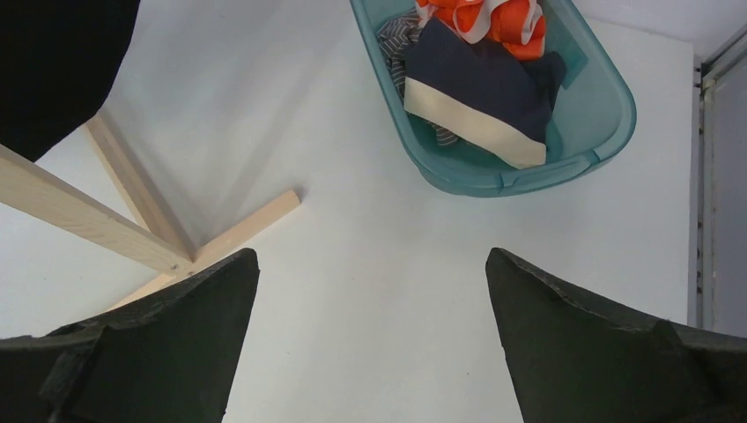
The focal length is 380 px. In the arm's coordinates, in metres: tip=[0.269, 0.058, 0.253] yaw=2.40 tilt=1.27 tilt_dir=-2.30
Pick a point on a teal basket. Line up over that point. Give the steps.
Teal basket: pixel (617, 115)
Where the gripper would land: (381, 320)
Error right in the image ≈ 0.226 m
Error up in the image ≈ 0.178 m
Image right, in the arm's axes = (cos(yaw), sin(yaw)) = (cos(2.40), sin(2.40)) = (-0.737, 0.675)
Image up, in the arm's axes = (-sin(yaw), cos(yaw)) = (-0.675, -0.737)
Move = error right * image right + error up * image up = 0.226 * (-0.737, 0.675) + 0.178 * (-0.675, -0.737) = (-0.287, 0.021) m
Goal = tip + move = (0.269, 0.058) + (-0.287, 0.021) = (-0.018, 0.079) m
Length of the move = sqrt((-0.287)^2 + 0.021^2) = 0.288 m
Lined up before the move (within 0.02 m)? 0.288 >= 0.02, so no
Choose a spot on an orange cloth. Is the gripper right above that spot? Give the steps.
Orange cloth: pixel (481, 17)
Where the gripper would land: (381, 320)
Error right in the image ≈ 0.117 m
Error up in the image ≈ 0.325 m
Image right, in the arm's axes = (cos(yaw), sin(yaw)) = (cos(2.40), sin(2.40)) = (-0.737, 0.675)
Image up, in the arm's axes = (-sin(yaw), cos(yaw)) = (-0.675, -0.737)
Move = error right * image right + error up * image up = 0.117 * (-0.737, 0.675) + 0.325 * (-0.675, -0.737) = (-0.306, -0.161) m
Goal = tip + move = (0.269, 0.058) + (-0.306, -0.161) = (-0.037, -0.103) m
Length of the move = sqrt((-0.306)^2 + (-0.161)^2) = 0.346 m
Lined up (within 0.02 m)? 0.346 >= 0.02, so no
